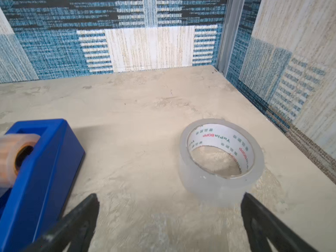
**Still short of the tape dispenser seen at (20, 171) after the jaws advance 0.6 inches straight ahead? (Y/N)**
Y

**How much lateral travel brings the tool tip in line with the tape dispenser seen at (20, 171)? (Unit: inches)**
5.3 inches to the left

